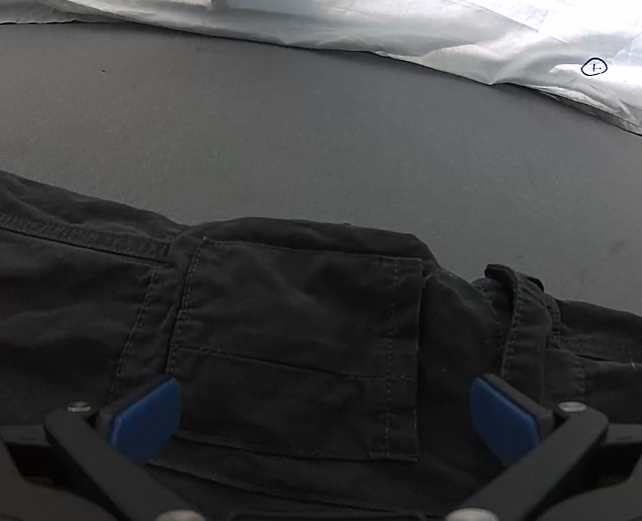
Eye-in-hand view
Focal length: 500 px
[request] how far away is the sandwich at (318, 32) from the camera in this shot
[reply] I can't tell, because I don't see any sandwich.
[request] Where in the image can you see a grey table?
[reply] (321, 129)
